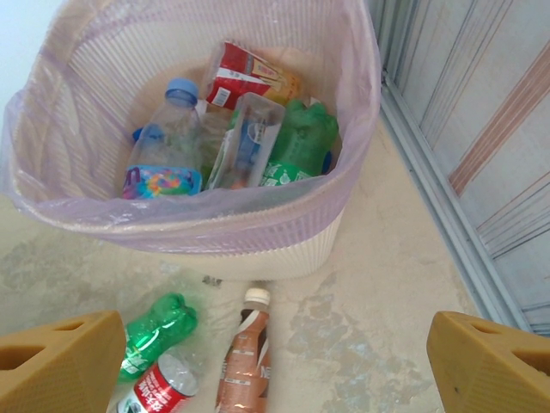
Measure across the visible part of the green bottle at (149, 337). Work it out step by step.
Physical size ≈ 5.3 cm
Edge pixels: (134, 319), (162, 352)
Size in the image = √((162 - 134)² + (352 - 319)²) = 43 px
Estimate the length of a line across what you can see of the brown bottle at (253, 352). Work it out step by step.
Physical size ≈ 4.8 cm
Edge pixels: (229, 349), (269, 354)
Size in the image = √((269 - 229)² + (354 - 349)²) = 40 px
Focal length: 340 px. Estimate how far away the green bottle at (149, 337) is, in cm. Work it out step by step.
Depth = focal length · physical size / size in the image = 340 · 5.3 / 43 = 41.9 cm
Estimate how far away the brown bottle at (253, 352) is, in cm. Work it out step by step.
Depth = focal length · physical size / size in the image = 340 · 4.8 / 40 = 40.8 cm
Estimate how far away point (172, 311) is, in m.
0.420
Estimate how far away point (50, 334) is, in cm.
7.6
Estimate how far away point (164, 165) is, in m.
0.306
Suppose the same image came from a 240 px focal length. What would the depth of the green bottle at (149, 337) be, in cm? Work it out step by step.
Depth = focal length · physical size / size in the image = 240 · 5.3 / 43 = 29.6 cm
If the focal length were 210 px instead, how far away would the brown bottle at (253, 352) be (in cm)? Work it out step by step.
Depth = focal length · physical size / size in the image = 210 · 4.8 / 40 = 25.2 cm
